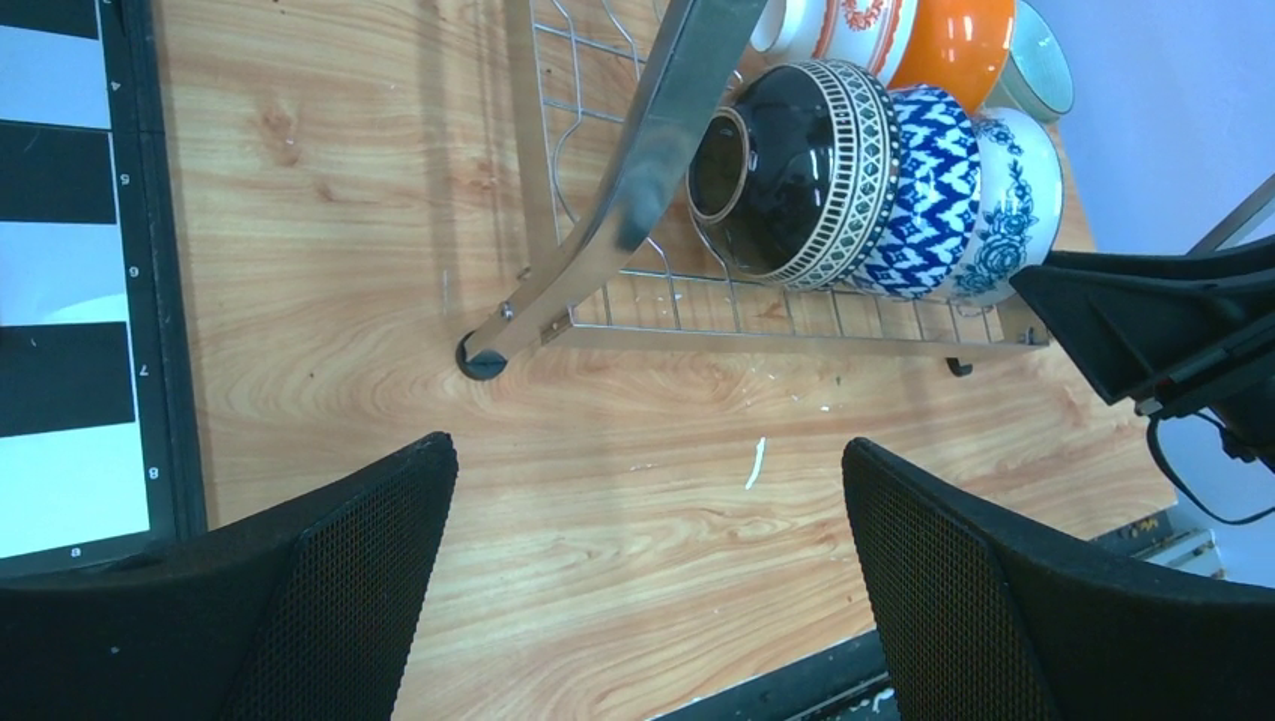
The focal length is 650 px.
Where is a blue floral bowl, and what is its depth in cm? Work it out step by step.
Position in the image: (905, 266)
Endpoints: (896, 297), (949, 95)
Size in pixels = √((949 − 896)² + (297 − 95)²) = 209 px
Real size ≈ 10.1 cm
Distance = focal length × real size / size in pixels = 650 × 10.1 / 209 = 31.4 cm
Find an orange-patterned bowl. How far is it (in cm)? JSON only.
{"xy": [981, 33], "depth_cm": 37.2}
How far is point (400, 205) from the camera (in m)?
0.301
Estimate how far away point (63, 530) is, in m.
0.197
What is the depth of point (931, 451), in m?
0.463
